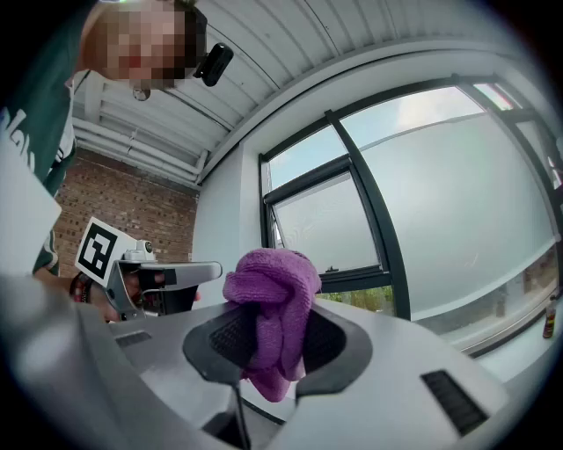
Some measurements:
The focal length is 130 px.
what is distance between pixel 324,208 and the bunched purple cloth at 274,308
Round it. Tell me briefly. The distance of pixel 324,208 from the bunched purple cloth at 274,308 is about 1.08m.
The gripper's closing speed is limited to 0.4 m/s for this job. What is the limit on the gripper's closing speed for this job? The closing speed is limited to 0.4 m/s.
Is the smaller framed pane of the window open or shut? Open
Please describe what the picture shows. A fisheye view shows a gripper holding a bunched purple cloth in front of a large dark-framed window, with a person holding another device on the left and a brick wall behind.
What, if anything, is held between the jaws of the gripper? A purple cloth
